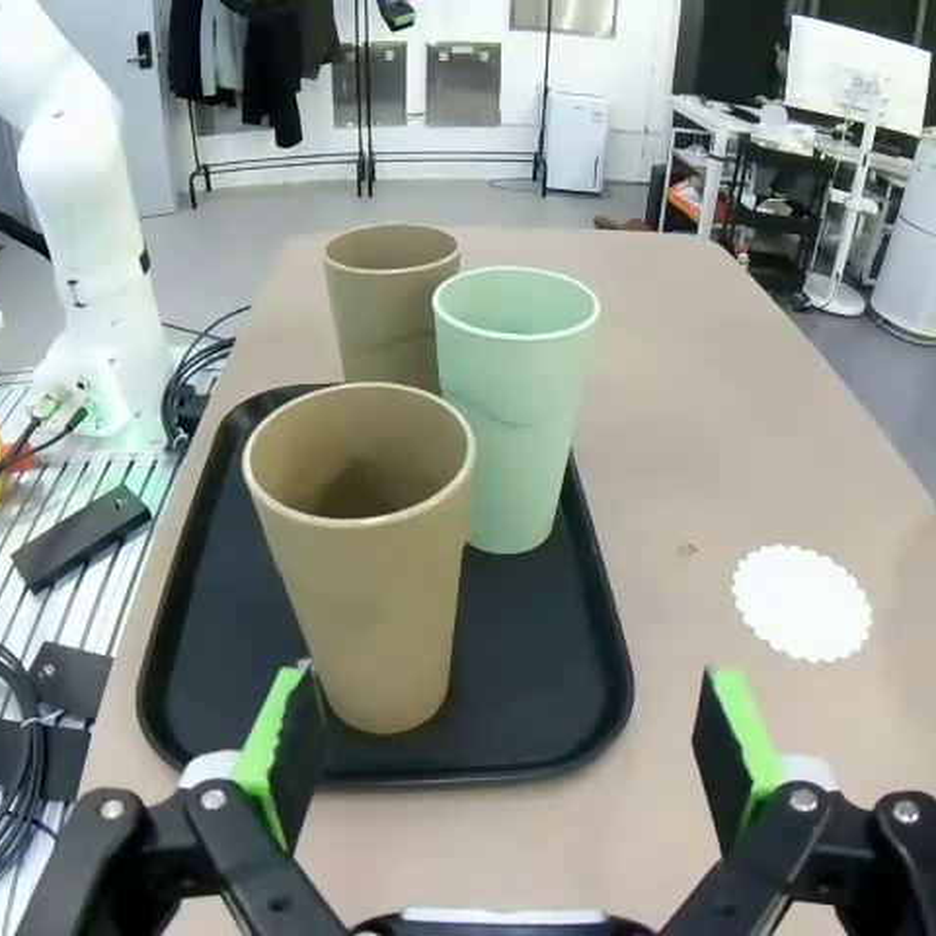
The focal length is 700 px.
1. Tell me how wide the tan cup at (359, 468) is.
7.2 cm
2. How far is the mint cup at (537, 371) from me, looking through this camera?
33.6 cm
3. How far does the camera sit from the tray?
36.0 cm
